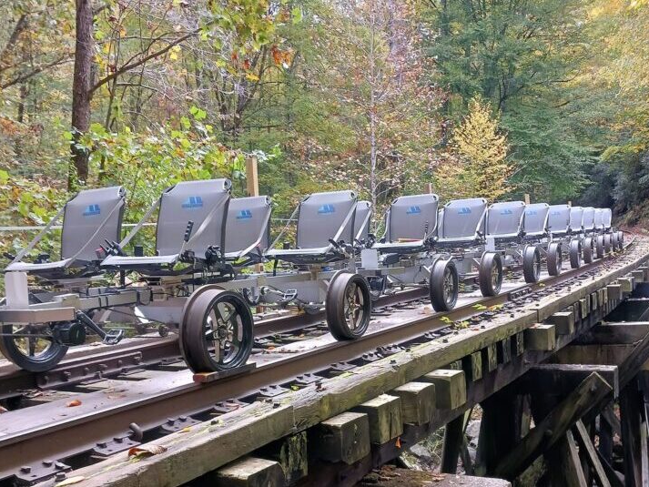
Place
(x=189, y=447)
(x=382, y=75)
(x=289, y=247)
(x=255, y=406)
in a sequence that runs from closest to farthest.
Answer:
1. (x=189, y=447)
2. (x=255, y=406)
3. (x=289, y=247)
4. (x=382, y=75)

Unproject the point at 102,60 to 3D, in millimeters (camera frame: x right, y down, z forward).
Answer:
(-3355, -2764, 9913)

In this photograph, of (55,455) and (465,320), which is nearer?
(55,455)

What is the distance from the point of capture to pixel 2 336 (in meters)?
4.63

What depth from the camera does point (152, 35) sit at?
40.6 ft

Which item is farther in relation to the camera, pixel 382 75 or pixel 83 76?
pixel 382 75

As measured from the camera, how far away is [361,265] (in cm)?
774

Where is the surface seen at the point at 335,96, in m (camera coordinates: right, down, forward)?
(0.32, -4.34, 19.33)

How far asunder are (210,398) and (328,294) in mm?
1739

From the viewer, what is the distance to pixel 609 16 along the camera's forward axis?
94.4 ft

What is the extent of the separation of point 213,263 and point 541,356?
3948 millimetres

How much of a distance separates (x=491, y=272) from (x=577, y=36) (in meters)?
28.4

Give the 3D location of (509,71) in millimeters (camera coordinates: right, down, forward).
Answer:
(9295, -8652, 32723)

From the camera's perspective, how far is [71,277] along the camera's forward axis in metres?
5.51

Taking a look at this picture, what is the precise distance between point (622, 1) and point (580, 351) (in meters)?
19.5

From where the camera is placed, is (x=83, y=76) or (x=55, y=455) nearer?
(x=55, y=455)

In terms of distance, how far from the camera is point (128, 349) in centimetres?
579

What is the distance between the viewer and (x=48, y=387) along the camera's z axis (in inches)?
194

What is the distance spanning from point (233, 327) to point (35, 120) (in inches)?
481

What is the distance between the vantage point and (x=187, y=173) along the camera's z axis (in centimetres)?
932

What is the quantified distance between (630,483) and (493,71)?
89.3 feet

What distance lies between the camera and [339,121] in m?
19.6

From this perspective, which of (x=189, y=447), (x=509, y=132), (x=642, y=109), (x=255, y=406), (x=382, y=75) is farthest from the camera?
(x=509, y=132)
